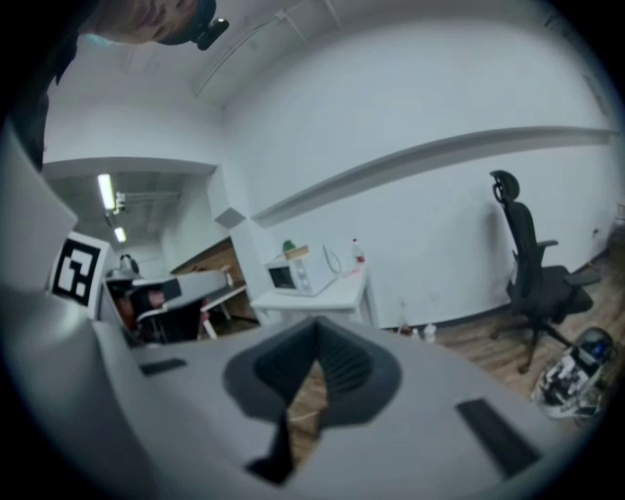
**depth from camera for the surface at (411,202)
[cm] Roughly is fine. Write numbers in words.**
ninety-four centimetres

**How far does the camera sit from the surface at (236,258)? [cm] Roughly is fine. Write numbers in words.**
two hundred four centimetres

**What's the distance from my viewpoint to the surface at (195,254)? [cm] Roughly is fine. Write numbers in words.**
two hundred forty-eight centimetres

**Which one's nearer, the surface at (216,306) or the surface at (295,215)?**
the surface at (295,215)

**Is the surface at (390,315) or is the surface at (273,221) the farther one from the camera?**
the surface at (273,221)

